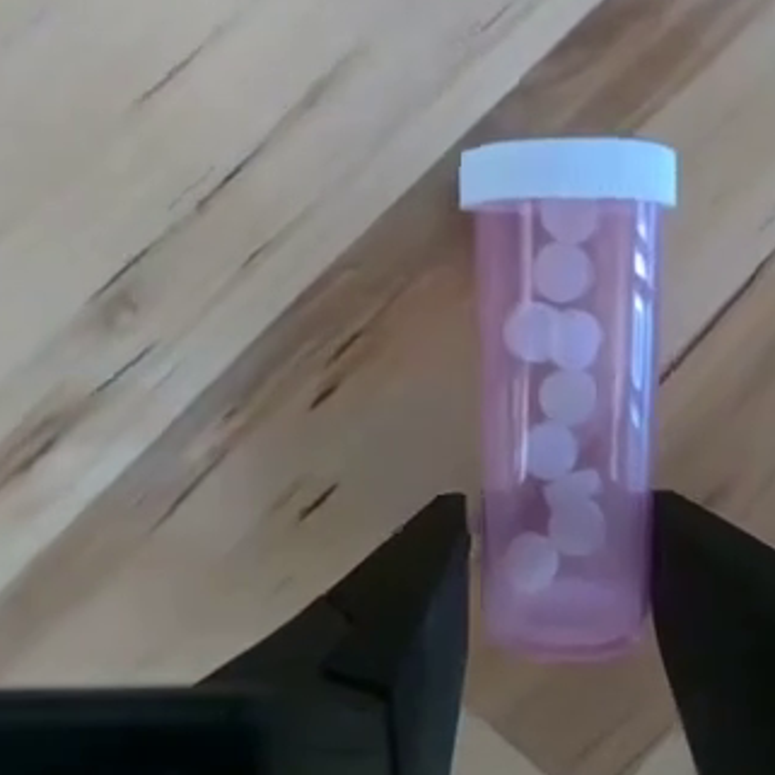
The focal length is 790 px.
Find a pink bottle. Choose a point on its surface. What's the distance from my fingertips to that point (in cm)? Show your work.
Where the fingertips would meet: pixel (571, 523), depth ≈ 10.9 cm
Pink bottle: pixel (568, 196), depth ≈ 9.8 cm
Ahead = object depth - fingertip depth = 9.8 - 10.9 = -1.1 cm
Right of the fingertips ≈ -0.1 cm
Down from the fingertips ≈ -4.3 cm
Total distance = √(ahead² + right² + down²) = √((-1.1)² + (-0.1)² + (-4.3)²) = 4.4 cm
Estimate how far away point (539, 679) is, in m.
0.12
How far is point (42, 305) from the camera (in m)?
0.10
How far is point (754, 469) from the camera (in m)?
0.12
